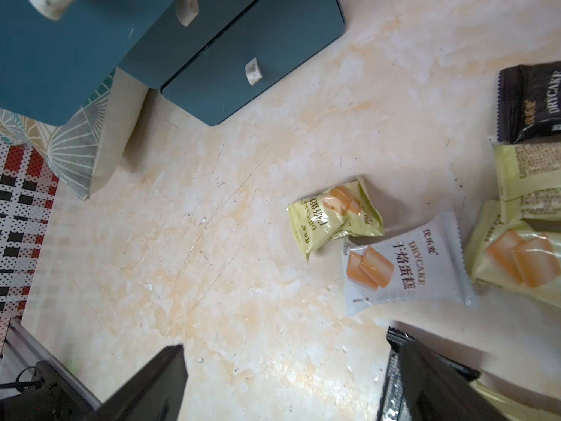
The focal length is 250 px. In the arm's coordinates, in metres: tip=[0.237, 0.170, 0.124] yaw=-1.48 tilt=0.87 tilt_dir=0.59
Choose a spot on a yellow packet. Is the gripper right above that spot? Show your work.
Yellow packet: at (336, 214)
Going straight down, the gripper lands at: (366, 331)
Error right in the picture ~ -0.009 m
Error up in the picture ~ 0.080 m
Picture right, in the arm's axes = (cos(yaw), sin(yaw)) = (cos(-1.48), sin(-1.48)) = (0.091, -0.996)
Picture up, in the arm's axes = (-sin(yaw), cos(yaw)) = (0.996, 0.091)
Move = error right * picture right + error up * picture up = -0.009 * (0.091, -0.996) + 0.080 * (0.996, 0.091) = (0.079, 0.016) m
New position = tip + move = (0.237, 0.170) + (0.079, 0.016) = (0.316, 0.186) m
Distance to move = sqrt(0.079**2 + 0.016**2) = 0.081 m
Lined up (within 0.02 m)? 0.081 >= 0.02, so no
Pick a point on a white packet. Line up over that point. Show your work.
White packet: at (411, 266)
Going straight down, the gripper lands at: (366, 331)
Error right in the picture ~ 0.038 m
Error up in the picture ~ 0.043 m
Picture right, in the arm's axes = (cos(yaw), sin(yaw)) = (cos(-1.48), sin(-1.48)) = (0.091, -0.996)
Picture up, in the arm's axes = (-sin(yaw), cos(yaw)) = (0.996, 0.091)
Move = error right * picture right + error up * picture up = 0.038 * (0.091, -0.996) + 0.043 * (0.996, 0.091) = (0.046, -0.034) m
New position = tip + move = (0.237, 0.170) + (0.046, -0.034) = (0.283, 0.136) m
Distance to move = sqrt(0.046**2 + (-0.034)**2) = 0.057 m
Lined up before the move (within 0.02 m)? 0.057 >= 0.02, so no
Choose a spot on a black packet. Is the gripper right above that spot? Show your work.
Black packet: at (550, 102)
Going straight down, the gripper lands at: (366, 331)
Error right in the picture ~ 0.123 m
Error up in the picture ~ 0.126 m
Picture right, in the arm's axes = (cos(yaw), sin(yaw)) = (cos(-1.48), sin(-1.48)) = (0.091, -0.996)
Picture up, in the arm's axes = (-sin(yaw), cos(yaw)) = (0.996, 0.091)
Move = error right * picture right + error up * picture up = 0.123 * (0.091, -0.996) + 0.126 * (0.996, 0.091) = (0.137, -0.111) m
New position = tip + move = (0.237, 0.170) + (0.137, -0.111) = (0.374, 0.059) m
Distance to move = sqrt(0.137**2 + (-0.111)**2) = 0.176 m
Lined up (within 0.02 m)? 0.176 >= 0.02, so no
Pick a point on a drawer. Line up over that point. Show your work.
Drawer: at (281, 32)
Going straight down, the gripper lands at: (366, 331)
Error right in the picture ~ -0.044 m
Error up in the picture ~ 0.242 m
Picture right, in the arm's axes = (cos(yaw), sin(yaw)) = (cos(-1.48), sin(-1.48)) = (0.091, -0.996)
Picture up, in the arm's axes = (-sin(yaw), cos(yaw)) = (0.996, 0.091)
Move = error right * picture right + error up * picture up = -0.044 * (0.091, -0.996) + 0.242 * (0.996, 0.091) = (0.237, 0.066) m
New position = tip + move = (0.237, 0.170) + (0.237, 0.066) = (0.474, 0.236) m
Distance to move = sqrt(0.237**2 + 0.066**2) = 0.246 m
Lined up before the move (within 0.02 m)? 0.246 >= 0.02, so no
